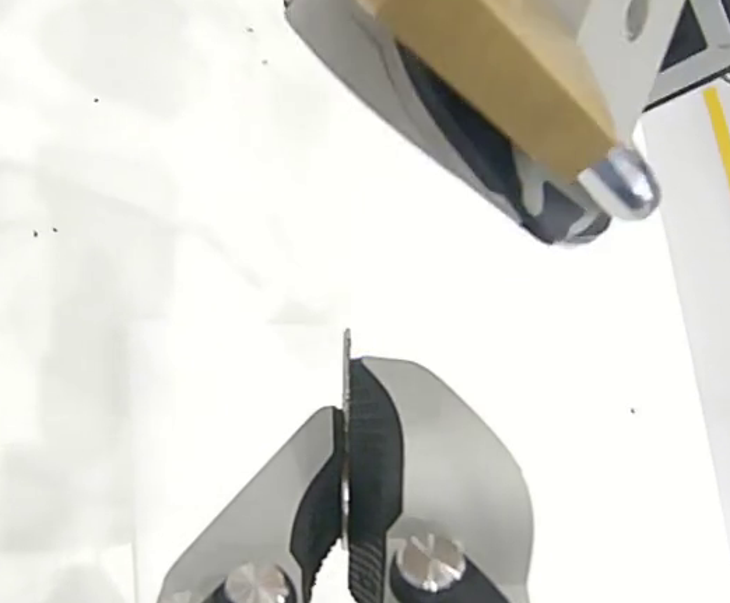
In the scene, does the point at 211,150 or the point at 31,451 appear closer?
the point at 31,451

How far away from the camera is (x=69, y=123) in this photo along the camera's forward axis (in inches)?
13.84

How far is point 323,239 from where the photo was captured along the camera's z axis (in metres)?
0.39

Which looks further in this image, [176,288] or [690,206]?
[690,206]

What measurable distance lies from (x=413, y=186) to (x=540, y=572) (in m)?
0.25

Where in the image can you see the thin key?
[347, 371]

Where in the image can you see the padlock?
[460,21]

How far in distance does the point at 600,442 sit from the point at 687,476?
7.8cm

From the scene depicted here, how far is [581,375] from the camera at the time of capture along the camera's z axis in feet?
1.44

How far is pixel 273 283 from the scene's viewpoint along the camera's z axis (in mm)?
364

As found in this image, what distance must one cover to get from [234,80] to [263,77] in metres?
0.02

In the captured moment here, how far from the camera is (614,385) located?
0.45 meters

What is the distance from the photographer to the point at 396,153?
1.468 feet

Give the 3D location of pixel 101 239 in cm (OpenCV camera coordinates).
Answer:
(-13.0, -3.2, 33.2)

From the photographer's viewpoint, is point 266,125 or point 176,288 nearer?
point 176,288

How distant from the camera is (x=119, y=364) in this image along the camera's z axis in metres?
0.31

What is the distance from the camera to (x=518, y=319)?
1.426ft

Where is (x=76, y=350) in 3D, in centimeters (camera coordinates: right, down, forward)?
(-13.3, 2.2, 30.2)

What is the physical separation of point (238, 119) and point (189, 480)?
0.707 ft
